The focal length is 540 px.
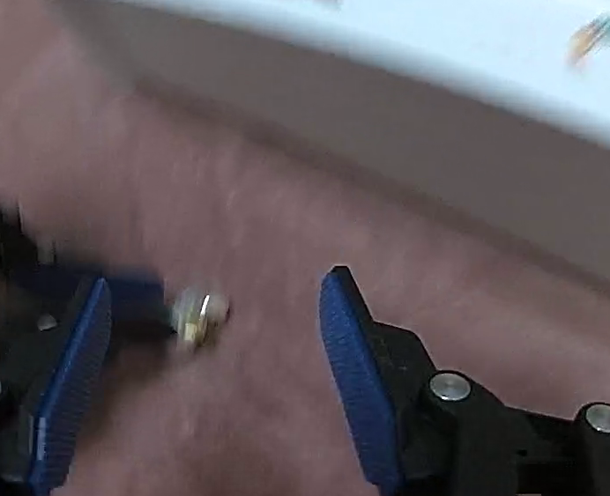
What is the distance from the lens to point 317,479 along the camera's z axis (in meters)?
0.171

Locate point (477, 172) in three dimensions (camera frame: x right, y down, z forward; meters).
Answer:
(0.051, -0.020, 0.154)

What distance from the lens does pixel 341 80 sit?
15.3 centimetres

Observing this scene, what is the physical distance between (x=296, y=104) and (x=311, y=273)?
6.3 centimetres

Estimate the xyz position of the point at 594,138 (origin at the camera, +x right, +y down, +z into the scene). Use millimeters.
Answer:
(59, -19, 97)

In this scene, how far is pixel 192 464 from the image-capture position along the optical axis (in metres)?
0.183

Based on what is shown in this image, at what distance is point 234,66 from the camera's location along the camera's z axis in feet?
0.615

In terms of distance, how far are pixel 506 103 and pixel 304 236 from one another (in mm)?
117

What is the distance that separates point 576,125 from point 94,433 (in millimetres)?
196

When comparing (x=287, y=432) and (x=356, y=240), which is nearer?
(x=287, y=432)

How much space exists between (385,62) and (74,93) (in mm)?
231

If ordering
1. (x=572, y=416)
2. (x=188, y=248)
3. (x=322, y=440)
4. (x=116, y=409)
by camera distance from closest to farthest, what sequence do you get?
(x=572, y=416)
(x=322, y=440)
(x=116, y=409)
(x=188, y=248)

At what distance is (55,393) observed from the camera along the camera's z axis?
0.078 m

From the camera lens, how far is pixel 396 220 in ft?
0.669

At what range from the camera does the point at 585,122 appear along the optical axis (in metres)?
0.097

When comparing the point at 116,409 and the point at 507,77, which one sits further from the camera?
the point at 116,409

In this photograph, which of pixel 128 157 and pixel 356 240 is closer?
pixel 356 240

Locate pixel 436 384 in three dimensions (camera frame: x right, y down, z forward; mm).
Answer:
(22, 23, 86)

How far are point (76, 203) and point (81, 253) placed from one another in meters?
0.029

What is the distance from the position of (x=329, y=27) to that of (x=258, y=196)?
10.8 centimetres

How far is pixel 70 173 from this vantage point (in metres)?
0.259

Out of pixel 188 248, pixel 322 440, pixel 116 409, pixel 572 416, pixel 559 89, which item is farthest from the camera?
pixel 188 248

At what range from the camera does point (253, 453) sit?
0.182 meters
